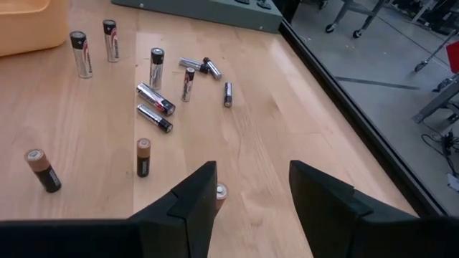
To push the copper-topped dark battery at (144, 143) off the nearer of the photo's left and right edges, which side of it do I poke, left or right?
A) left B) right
B
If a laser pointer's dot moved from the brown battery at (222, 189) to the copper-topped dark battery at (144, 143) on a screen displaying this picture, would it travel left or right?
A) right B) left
B
